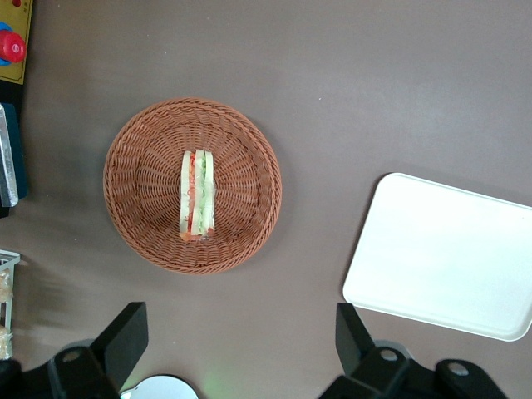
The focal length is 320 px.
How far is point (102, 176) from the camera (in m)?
0.58
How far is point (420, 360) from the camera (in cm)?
65.1
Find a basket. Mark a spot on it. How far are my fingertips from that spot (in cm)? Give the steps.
Where the fingertips would meet: pixel (244, 307), depth ≈ 16.3 cm
Basket: pixel (145, 157), depth ≈ 56.2 cm
Forward = object depth - fingertip depth = 56.2 - 16.3 = 39.9 cm
Right of the fingertips ≈ -20.3 cm
Down from the fingertips ≈ -13.3 cm
Distance = √(forward² + right² + down²) = √(39.9² + (-20.3)² + (-13.3)²) = 46.7 cm
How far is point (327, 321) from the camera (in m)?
0.64
